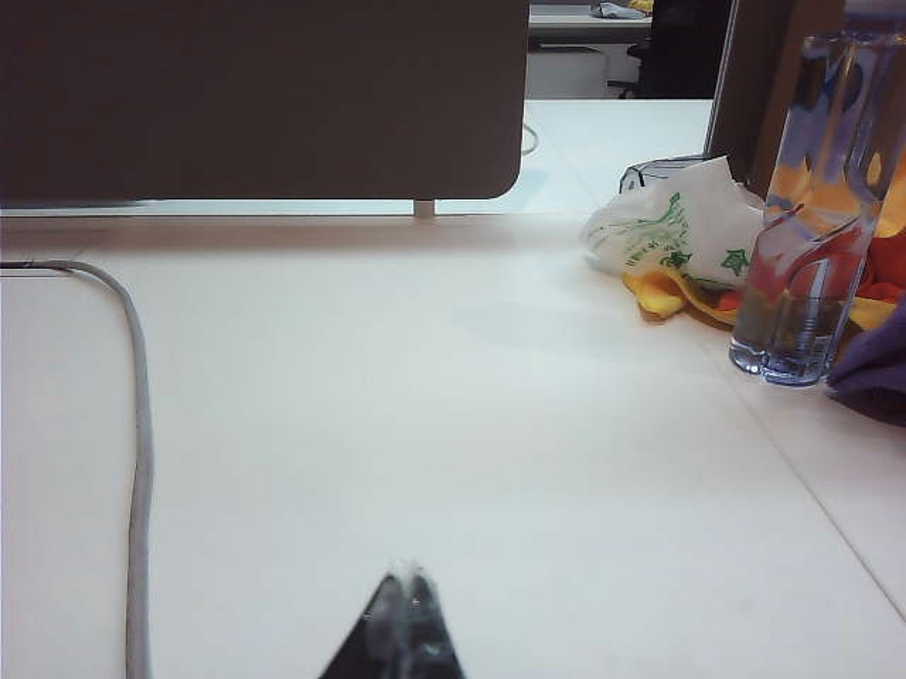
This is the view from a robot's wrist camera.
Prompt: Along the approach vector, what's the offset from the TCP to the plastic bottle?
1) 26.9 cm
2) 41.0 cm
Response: 1) 26.9 cm

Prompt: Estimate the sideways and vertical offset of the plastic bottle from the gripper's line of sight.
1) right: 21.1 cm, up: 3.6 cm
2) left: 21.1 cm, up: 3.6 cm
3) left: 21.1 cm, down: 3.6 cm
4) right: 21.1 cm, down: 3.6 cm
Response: 1) right: 21.1 cm, up: 3.6 cm

